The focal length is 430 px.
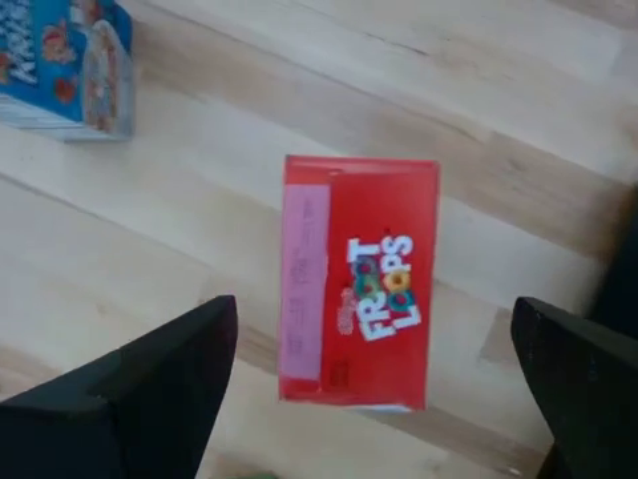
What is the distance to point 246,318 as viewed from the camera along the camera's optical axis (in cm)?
25.0

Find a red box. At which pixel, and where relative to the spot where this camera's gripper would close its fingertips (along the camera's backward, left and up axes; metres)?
(359, 282), offset (-0.012, 0.004, 0.007)

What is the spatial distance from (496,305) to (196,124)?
0.656 ft

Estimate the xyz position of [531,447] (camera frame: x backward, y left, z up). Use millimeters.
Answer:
(-235, -120, -118)

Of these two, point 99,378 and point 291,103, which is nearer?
point 99,378

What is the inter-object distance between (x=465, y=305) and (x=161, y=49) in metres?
0.228

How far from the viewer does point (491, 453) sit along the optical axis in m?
0.238

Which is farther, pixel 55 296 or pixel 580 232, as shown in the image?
pixel 55 296

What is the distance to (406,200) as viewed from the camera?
11.9cm

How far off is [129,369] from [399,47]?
0.226 metres

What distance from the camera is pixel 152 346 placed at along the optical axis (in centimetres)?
7.6

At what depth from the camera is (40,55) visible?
181 millimetres

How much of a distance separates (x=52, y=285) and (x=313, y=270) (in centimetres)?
21.1

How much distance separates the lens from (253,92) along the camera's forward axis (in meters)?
0.247

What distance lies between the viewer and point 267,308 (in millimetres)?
248

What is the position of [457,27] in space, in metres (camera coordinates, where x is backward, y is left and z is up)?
(-0.235, -0.078, 0.118)

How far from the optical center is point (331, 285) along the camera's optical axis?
0.398 feet

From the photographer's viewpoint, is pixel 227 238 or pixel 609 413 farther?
pixel 227 238
